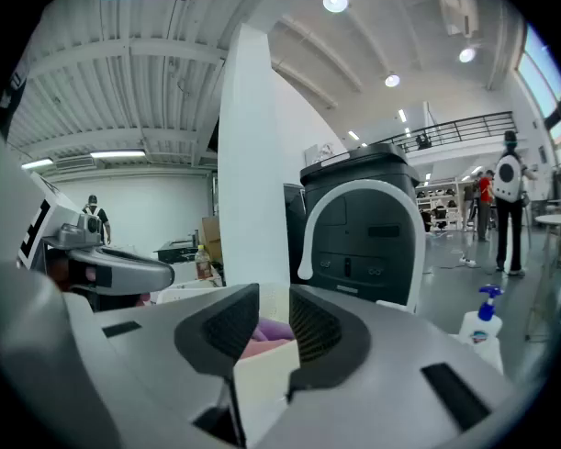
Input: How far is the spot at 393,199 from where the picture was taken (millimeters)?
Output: about 429 millimeters
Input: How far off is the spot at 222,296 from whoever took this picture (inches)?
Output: about 2.9 inches
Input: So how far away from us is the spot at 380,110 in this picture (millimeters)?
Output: about 3477 millimeters
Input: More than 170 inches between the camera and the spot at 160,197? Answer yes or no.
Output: no
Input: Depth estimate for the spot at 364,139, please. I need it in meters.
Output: about 4.385 meters
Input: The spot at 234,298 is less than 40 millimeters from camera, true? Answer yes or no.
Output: no
